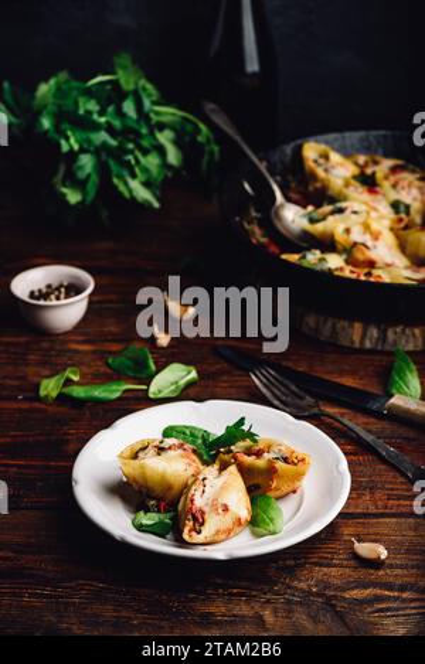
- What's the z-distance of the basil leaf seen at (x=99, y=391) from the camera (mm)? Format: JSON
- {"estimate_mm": 1244}
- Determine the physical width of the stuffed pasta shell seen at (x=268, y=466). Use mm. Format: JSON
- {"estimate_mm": 40}
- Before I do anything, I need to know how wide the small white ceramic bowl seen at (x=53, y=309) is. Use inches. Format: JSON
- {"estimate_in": 2.9}
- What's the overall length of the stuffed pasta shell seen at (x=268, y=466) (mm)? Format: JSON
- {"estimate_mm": 66}
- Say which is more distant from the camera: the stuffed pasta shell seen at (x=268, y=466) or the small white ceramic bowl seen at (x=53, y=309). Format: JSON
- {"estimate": "small white ceramic bowl"}
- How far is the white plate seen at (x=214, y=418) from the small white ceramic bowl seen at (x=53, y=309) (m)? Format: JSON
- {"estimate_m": 0.244}
